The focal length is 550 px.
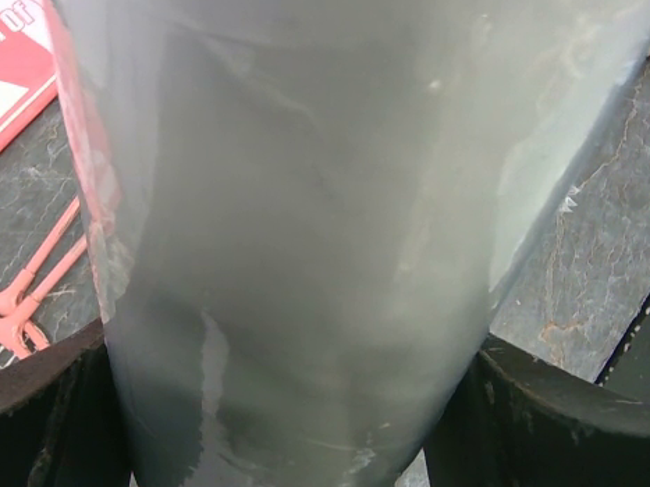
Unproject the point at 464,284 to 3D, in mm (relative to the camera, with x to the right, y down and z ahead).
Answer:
(18, 5, 73)

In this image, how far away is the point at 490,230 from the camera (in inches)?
2.69

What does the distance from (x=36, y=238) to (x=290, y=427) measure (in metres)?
0.322

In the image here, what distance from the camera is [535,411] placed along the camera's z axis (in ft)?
0.255

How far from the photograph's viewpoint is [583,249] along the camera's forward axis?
1.200 feet

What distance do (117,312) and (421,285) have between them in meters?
0.045

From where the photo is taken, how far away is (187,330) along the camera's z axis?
0.074m

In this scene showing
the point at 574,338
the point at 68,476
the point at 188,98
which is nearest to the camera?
the point at 188,98

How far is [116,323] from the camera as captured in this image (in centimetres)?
8.4

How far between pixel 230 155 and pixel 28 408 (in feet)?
0.155

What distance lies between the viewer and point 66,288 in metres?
0.338

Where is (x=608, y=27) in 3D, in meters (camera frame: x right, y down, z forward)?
(0.029, -0.022, 0.056)

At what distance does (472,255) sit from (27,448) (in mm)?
65

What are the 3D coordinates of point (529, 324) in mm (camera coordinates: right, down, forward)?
(128, 51, 351)

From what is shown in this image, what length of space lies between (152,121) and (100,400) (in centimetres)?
6.4

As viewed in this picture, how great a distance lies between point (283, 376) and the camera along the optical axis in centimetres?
7.6

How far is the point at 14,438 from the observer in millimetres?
69

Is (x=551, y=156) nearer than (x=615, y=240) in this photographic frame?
Yes

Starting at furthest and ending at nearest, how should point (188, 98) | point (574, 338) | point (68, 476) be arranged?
1. point (574, 338)
2. point (68, 476)
3. point (188, 98)

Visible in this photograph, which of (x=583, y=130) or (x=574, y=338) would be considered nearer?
(x=583, y=130)

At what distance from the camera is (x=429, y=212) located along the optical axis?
0.201ft

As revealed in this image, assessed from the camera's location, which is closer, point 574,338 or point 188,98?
point 188,98

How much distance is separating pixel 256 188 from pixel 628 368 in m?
0.357
